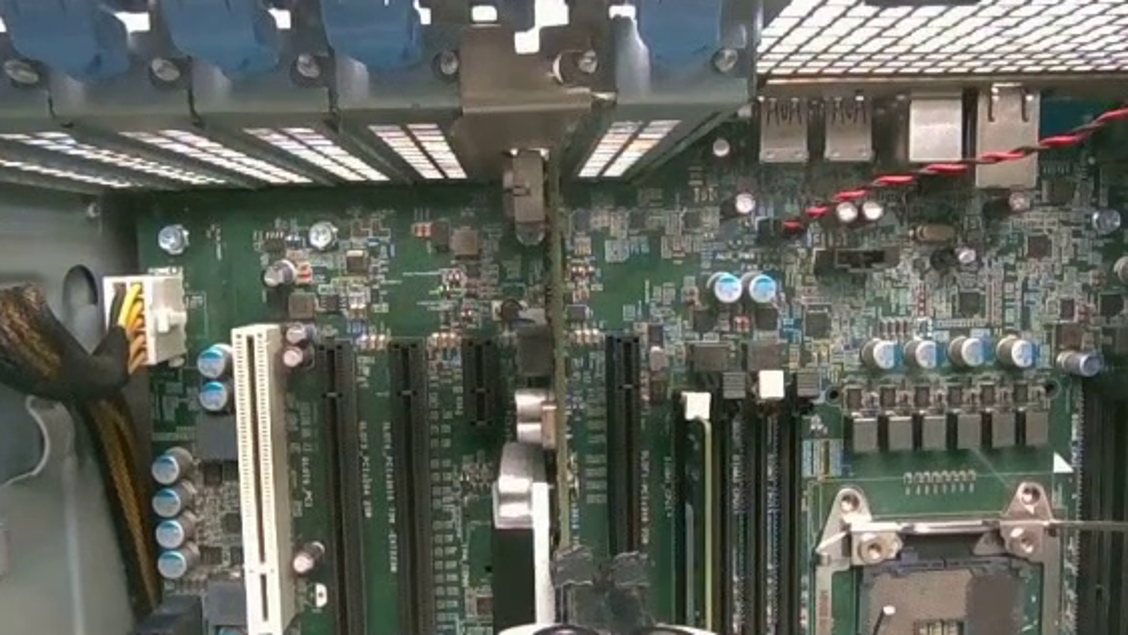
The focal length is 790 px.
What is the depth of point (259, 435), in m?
0.21
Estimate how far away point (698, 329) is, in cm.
23.0
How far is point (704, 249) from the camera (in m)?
0.23
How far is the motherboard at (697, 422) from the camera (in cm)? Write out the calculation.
Real span: about 27.6 cm
Edges: (152, 416), (1080, 427)
Apparent span = sqrt((1080 - 152)^2 + (427 - 416)^2) = 928 px
Distance from the camera = focal length * real span / apparent span = 790 * 27.6 / 928 = 23.5 cm
